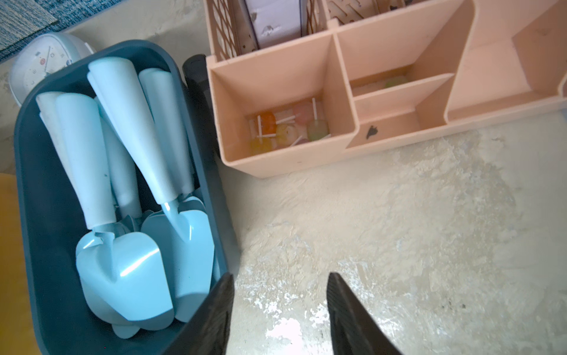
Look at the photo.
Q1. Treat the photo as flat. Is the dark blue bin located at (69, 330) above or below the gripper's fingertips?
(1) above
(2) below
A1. (2)

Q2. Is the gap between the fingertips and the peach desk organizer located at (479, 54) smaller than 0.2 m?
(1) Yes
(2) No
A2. (2)

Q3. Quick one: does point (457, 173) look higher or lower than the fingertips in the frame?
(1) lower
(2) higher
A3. (2)

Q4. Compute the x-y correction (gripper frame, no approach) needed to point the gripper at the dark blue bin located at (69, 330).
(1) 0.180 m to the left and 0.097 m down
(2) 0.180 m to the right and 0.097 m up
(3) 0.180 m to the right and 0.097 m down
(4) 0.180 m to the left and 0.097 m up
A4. (1)

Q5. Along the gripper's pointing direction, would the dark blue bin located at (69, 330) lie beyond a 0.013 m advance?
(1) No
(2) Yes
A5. (2)

